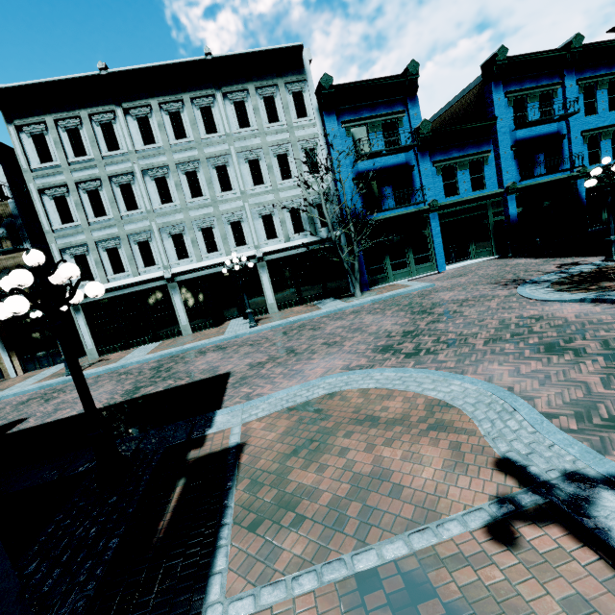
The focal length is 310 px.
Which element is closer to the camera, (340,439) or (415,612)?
(415,612)

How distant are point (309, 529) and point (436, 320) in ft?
25.9

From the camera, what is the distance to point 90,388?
11.3m

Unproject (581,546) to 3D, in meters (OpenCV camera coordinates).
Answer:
(2.23, 1.94, 2.50)

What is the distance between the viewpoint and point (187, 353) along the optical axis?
13.4 metres

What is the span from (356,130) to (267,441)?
1758cm

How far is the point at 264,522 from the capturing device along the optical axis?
11.3 ft

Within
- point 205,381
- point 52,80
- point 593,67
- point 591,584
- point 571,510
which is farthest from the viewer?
point 593,67

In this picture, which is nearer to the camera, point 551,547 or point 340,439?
point 551,547

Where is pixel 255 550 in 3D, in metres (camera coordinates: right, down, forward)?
(-0.53, 2.46, 3.12)

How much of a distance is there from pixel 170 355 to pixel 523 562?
13.7 meters

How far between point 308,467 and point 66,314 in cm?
2025

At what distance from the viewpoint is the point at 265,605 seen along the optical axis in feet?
8.43

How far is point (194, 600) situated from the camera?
2791mm

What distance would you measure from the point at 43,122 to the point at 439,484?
21647 millimetres

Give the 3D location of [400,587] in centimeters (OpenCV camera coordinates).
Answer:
(75, 227, 250)

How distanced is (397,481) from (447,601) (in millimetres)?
1233

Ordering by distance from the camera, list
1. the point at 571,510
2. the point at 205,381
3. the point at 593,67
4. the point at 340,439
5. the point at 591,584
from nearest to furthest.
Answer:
the point at 591,584 < the point at 571,510 < the point at 340,439 < the point at 205,381 < the point at 593,67

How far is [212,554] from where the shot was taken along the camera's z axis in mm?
3158

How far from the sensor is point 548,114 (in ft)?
62.3

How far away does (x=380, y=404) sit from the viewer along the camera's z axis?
18.2 feet

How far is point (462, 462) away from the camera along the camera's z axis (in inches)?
143

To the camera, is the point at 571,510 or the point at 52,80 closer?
the point at 571,510
